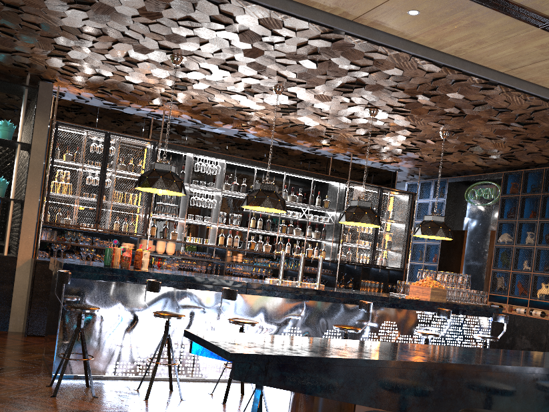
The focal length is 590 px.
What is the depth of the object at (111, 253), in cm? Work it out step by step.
Edge pixels: (111, 243), (111, 267)
Physical span ≈ 26.1 cm
Apparent span = 267 − 243 = 24 px
Distance from the camera = focal length × physical span ÷ apparent span = 590 × 26.1 ÷ 24 = 641.6 cm
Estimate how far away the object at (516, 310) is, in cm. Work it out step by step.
Edge pixels: (507, 308), (527, 311)
Physical span ≈ 33.9 cm
Apparent span = √((527 − 507)² + (311 − 308)²) = 20 px
Distance from the camera = focal length × physical span ÷ apparent span = 590 × 33.9 ÷ 20 = 1000.0 cm
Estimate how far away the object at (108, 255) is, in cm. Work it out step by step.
Edge pixels: (108, 247), (107, 266)
Physical span ≈ 21.0 cm
Apparent span = √((108 − 107)² + (266 − 247)²) = 19 px
Distance from the camera = focal length × physical span ÷ apparent span = 590 × 21.0 ÷ 19 = 652.1 cm
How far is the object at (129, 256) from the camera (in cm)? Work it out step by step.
Edge pixels: (130, 243), (127, 269)
Physical span ≈ 28.4 cm
Apparent span = √((130 − 127)² + (269 − 243)²) = 26 px
Distance from the camera = focal length × physical span ÷ apparent span = 590 × 28.4 ÷ 26 = 644.5 cm
